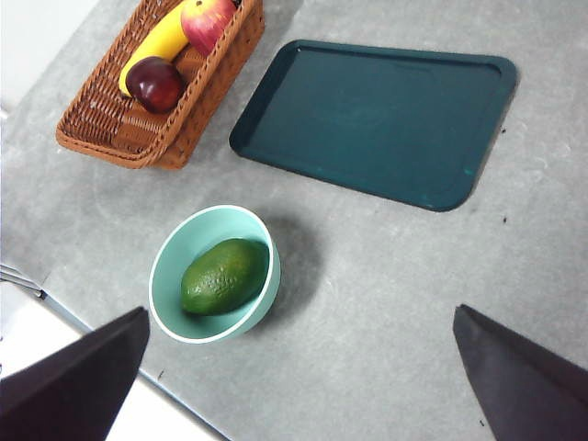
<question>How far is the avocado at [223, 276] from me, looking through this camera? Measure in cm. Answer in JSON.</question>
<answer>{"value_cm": 34.9}</answer>
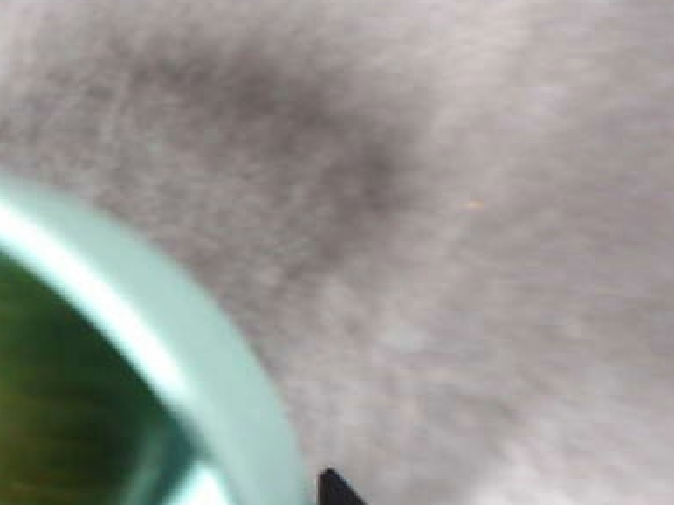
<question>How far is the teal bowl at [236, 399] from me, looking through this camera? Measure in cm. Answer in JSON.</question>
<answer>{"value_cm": 12.7}</answer>
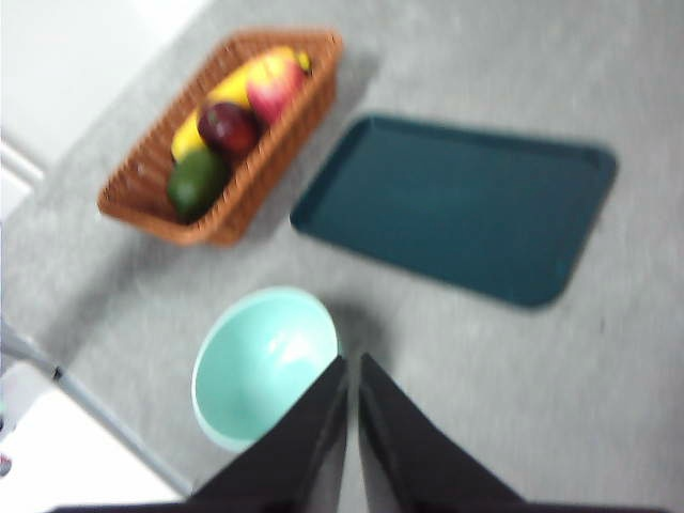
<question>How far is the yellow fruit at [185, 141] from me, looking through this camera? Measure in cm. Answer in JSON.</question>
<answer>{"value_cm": 53.7}</answer>
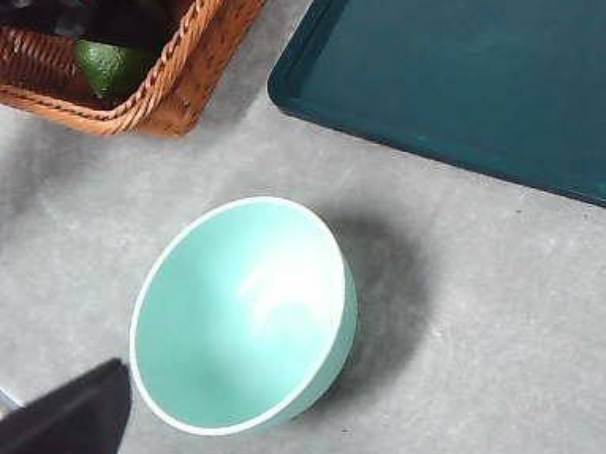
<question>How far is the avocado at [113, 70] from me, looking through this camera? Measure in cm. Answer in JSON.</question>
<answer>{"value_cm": 50.0}</answer>
